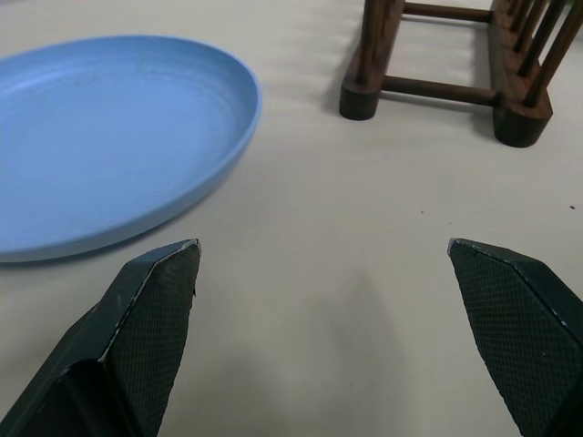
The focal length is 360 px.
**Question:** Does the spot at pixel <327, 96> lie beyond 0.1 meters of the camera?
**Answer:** Yes

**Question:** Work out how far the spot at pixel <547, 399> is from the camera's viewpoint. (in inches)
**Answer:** 2.5 inches

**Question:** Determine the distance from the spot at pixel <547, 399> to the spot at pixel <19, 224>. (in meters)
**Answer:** 0.191 meters

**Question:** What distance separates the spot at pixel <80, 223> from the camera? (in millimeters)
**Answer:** 157 millimeters

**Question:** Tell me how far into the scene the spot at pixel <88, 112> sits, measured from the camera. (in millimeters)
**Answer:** 225 millimeters

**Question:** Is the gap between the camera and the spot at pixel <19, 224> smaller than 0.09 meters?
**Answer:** No

